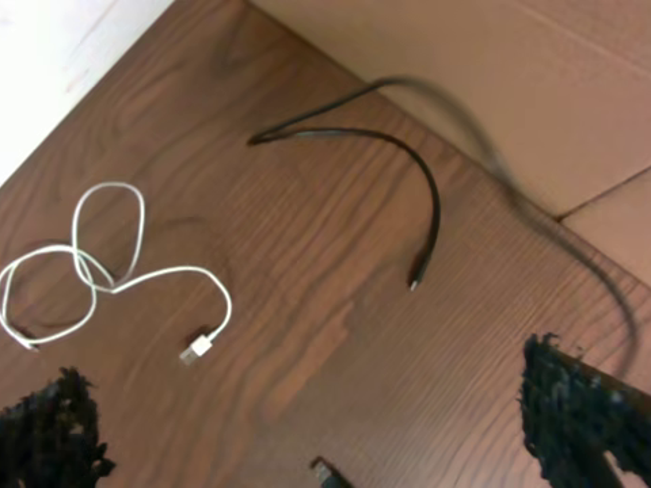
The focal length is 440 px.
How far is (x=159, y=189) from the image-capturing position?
0.40m

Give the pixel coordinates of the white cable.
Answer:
(107, 273)

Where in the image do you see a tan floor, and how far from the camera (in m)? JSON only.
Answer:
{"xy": [543, 80], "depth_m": 0.247}

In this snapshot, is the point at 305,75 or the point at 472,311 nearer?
the point at 472,311

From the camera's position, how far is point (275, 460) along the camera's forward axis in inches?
13.66

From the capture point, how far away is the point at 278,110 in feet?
1.32

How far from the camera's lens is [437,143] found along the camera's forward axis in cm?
38.4

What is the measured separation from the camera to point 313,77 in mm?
407

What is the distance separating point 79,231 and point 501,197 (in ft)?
1.24

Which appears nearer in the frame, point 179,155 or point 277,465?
point 277,465

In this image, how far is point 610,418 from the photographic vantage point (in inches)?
2.87

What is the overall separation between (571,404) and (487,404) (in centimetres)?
28.6

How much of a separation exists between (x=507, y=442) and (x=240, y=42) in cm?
41.6

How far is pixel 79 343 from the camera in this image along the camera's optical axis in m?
0.38

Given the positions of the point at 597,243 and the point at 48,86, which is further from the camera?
the point at 48,86

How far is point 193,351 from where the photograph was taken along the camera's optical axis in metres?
0.37

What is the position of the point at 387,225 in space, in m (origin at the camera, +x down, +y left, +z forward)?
(-0.015, -0.051, 0.375)

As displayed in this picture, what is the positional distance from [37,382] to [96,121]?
0.830 ft

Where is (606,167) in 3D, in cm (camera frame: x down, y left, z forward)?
(-4.6, -16.6, 27.2)
